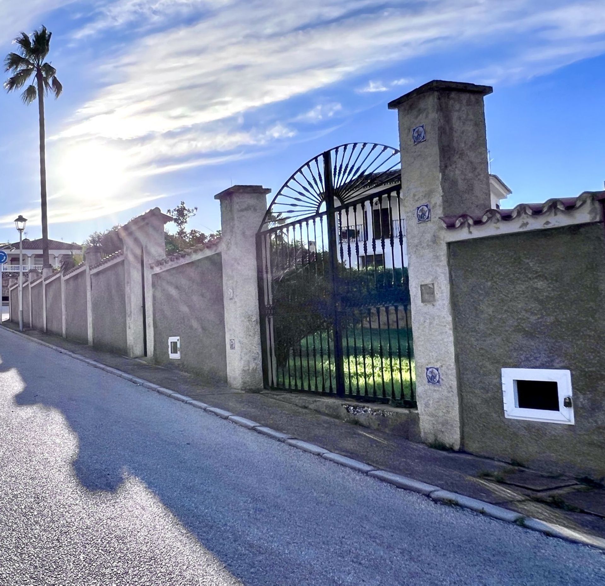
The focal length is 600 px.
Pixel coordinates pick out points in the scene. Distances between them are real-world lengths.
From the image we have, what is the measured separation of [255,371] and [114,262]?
7415 millimetres

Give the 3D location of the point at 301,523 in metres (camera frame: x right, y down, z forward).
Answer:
(-0.01, 1.55, 4.02)

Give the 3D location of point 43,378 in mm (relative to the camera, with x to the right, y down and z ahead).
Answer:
(-4544, 1501, 10539)

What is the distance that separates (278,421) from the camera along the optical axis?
7102 millimetres

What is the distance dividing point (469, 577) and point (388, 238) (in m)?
4.66

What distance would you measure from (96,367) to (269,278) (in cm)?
532

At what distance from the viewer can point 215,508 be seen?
428cm

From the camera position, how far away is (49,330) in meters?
23.4

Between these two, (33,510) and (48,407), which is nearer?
(33,510)

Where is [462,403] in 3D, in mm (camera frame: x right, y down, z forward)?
(1505, 1041, 5645)

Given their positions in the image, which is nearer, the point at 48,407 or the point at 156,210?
the point at 48,407

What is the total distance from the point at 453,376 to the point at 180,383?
5.65 metres

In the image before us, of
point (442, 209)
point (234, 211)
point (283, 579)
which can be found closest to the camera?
point (283, 579)

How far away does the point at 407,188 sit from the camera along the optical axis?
6160 mm

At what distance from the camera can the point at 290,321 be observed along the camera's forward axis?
879cm

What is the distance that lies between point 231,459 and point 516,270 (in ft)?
10.1

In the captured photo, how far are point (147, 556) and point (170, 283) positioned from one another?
8.97 meters

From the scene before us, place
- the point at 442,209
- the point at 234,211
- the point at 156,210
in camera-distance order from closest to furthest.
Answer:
the point at 442,209
the point at 234,211
the point at 156,210

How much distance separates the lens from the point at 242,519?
4070 mm

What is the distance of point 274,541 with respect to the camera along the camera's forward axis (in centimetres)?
372

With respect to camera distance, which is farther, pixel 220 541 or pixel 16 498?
pixel 16 498

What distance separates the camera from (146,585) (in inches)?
125

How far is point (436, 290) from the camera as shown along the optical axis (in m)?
5.81
